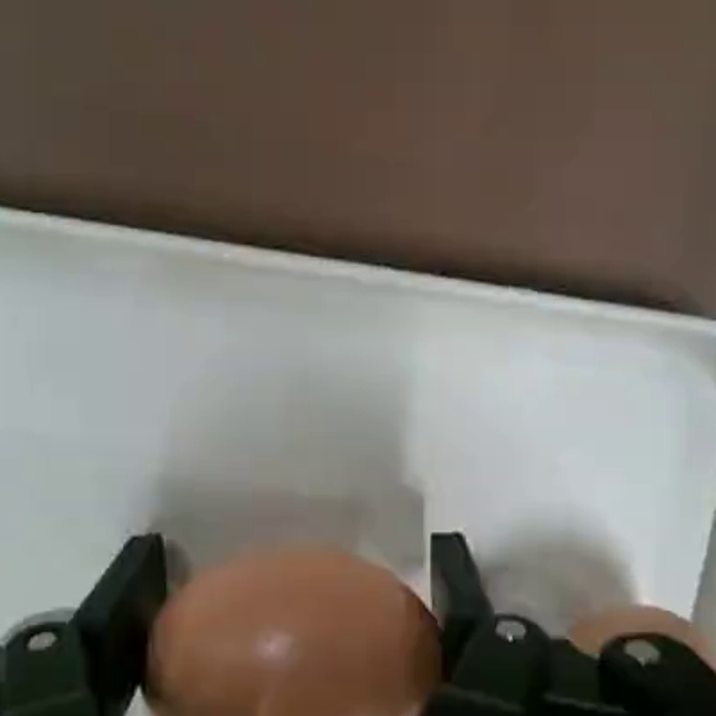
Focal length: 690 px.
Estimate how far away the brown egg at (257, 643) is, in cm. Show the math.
True span ~ 5.2 cm
Opposite edges: (150, 643), (436, 643)
Apparent span = 436 - 150 = 286 px
Depth = focal length * true span / apparent span = 690 * 5.2 / 286 = 12.5 cm
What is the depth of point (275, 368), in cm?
15.4
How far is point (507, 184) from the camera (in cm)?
15.6
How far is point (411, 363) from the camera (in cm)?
15.7
